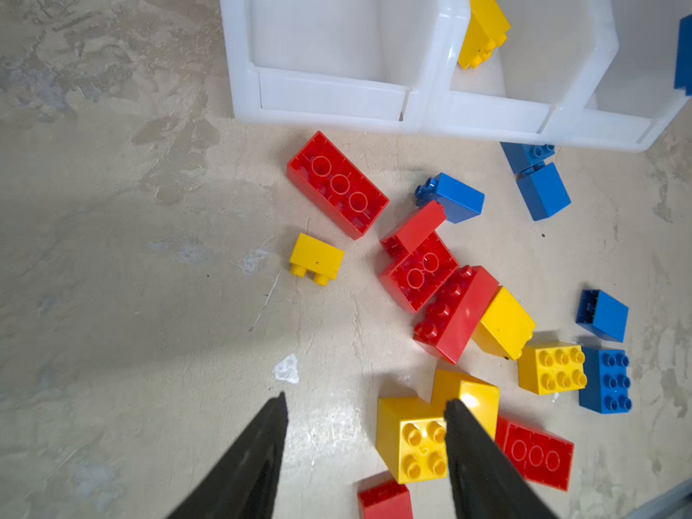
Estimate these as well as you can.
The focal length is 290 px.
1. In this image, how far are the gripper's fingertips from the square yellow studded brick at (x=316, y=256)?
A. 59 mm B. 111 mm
B
